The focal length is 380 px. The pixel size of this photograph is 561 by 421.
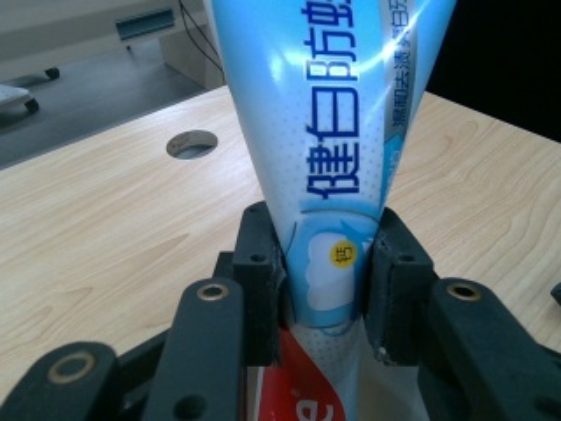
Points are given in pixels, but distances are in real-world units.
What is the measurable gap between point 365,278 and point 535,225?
242mm

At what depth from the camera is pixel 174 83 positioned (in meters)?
1.87

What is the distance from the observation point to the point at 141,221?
0.948 feet

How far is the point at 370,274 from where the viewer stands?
8.8cm

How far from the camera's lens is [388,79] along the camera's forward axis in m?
0.08

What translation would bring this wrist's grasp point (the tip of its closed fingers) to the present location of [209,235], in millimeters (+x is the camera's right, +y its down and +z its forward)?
(-61, 12, 164)

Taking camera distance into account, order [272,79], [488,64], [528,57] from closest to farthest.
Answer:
[272,79], [528,57], [488,64]

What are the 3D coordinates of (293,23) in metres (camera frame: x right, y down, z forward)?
(0.003, -0.037, 0.075)

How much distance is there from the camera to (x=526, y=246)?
0.26 metres

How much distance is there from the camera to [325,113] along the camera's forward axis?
7.7 cm

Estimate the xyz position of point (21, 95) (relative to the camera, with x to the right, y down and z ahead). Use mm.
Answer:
(-1133, -504, 1632)

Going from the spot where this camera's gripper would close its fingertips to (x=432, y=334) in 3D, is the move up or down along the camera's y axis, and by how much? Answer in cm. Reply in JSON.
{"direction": "down", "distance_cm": 1.7}

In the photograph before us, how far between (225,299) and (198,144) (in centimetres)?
31.5

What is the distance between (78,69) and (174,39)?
2.109 ft

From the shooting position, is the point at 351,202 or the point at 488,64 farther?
the point at 488,64

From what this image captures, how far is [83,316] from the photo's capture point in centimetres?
22.9

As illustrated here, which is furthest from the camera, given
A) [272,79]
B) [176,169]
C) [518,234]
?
[176,169]

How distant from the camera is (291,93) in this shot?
0.250 feet

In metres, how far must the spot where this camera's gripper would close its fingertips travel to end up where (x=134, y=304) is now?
0.17

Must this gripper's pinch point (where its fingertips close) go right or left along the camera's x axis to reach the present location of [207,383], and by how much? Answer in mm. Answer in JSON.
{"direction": "left", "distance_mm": 19}

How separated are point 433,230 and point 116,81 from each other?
2011 millimetres

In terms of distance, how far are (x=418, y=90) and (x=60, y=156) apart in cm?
36.8

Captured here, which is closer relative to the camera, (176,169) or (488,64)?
(176,169)

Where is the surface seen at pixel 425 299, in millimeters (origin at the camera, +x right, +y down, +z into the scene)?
(29, 18, 77)

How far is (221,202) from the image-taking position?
30.3 cm

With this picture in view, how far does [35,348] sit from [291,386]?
191 mm

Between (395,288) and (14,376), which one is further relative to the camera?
(14,376)
